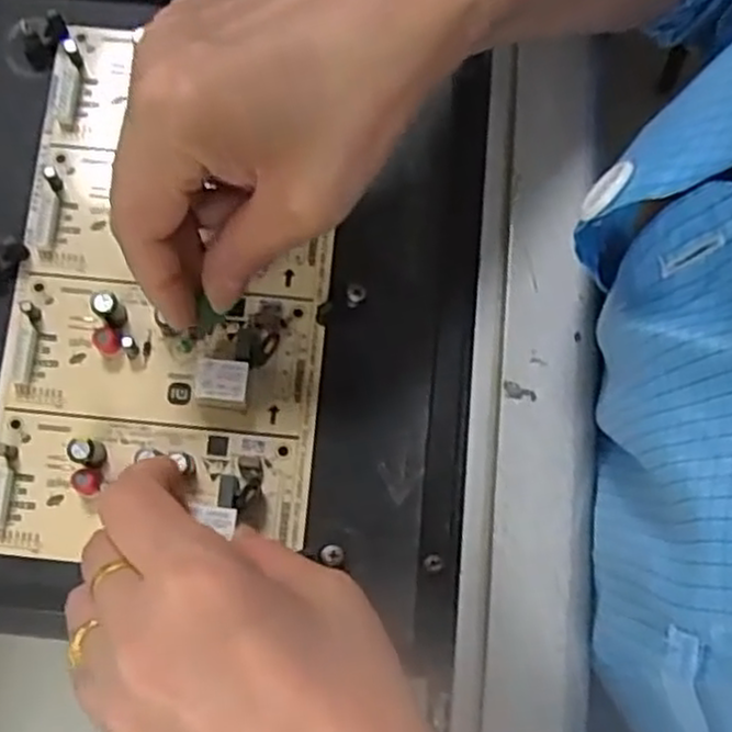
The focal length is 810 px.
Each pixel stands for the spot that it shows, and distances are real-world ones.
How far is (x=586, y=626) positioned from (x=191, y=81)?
223 millimetres

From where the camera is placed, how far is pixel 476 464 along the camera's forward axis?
31.0cm

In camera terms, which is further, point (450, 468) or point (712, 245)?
point (450, 468)

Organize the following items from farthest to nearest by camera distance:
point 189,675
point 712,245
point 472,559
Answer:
point 472,559 > point 712,245 > point 189,675

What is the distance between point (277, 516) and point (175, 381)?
67 mm

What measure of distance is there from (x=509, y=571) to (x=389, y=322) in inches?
4.18

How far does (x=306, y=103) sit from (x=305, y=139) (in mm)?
11

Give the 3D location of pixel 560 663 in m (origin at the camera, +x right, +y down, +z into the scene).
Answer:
(0.069, 0.107, 0.288)

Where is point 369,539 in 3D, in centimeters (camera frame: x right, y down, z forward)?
(0.1, 6.6, 30.3)

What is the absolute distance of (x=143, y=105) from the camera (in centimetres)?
22.7

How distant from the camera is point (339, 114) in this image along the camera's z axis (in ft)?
0.788

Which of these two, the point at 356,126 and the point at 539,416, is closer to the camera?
the point at 356,126

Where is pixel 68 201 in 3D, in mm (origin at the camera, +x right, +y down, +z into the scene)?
(-123, -68, 331)

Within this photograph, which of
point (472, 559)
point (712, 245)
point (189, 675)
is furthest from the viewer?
point (472, 559)

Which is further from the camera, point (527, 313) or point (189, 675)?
point (527, 313)

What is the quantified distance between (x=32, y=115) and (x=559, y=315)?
0.233 metres

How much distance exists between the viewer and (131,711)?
202 mm

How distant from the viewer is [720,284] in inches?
8.93

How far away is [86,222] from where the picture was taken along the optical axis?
32.9 cm

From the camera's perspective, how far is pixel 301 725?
200 mm

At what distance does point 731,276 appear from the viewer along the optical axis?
0.224 m

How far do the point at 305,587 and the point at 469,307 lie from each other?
137 millimetres

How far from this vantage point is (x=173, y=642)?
0.200 m
